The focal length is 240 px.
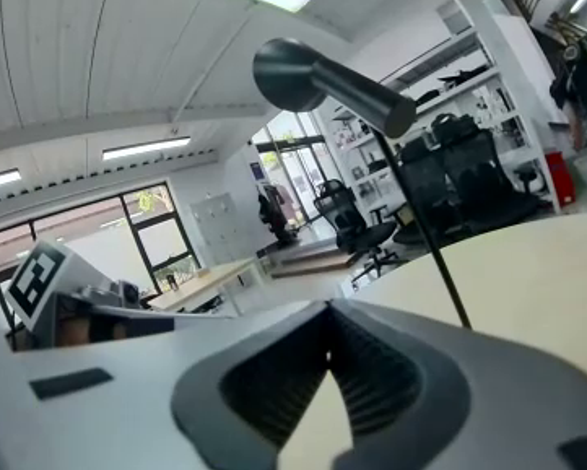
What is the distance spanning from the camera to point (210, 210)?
4562 millimetres

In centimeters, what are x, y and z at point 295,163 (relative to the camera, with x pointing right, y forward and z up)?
(1.4, 558.7, 166.7)

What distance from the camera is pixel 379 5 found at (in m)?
1.945

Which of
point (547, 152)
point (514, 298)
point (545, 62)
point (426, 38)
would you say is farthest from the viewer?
point (426, 38)

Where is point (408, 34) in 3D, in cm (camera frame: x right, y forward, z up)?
(344.5, 535.2, 608.6)

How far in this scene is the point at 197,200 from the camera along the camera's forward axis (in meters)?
4.602

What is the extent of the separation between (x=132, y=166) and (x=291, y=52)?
190.58 inches

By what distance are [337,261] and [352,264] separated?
0.791 feet

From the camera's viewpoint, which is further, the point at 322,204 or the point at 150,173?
the point at 150,173

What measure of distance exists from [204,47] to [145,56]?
0.571 metres

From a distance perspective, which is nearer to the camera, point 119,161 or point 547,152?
point 547,152

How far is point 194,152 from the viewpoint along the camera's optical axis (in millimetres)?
4725

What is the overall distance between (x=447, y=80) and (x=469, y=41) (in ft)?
1.576

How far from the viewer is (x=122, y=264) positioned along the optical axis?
406.7 cm

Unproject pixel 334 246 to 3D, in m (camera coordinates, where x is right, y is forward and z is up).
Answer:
(0.629, 3.830, -0.188)

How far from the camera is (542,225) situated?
477mm

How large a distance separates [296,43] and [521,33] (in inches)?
191.48

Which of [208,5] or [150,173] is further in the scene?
[150,173]

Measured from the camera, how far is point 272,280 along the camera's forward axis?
440.9 centimetres

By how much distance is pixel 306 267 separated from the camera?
3958 millimetres

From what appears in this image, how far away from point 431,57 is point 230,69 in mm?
2264

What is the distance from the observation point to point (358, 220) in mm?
2602

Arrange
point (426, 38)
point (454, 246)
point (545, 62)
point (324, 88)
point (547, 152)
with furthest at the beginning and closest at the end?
point (426, 38), point (545, 62), point (547, 152), point (454, 246), point (324, 88)
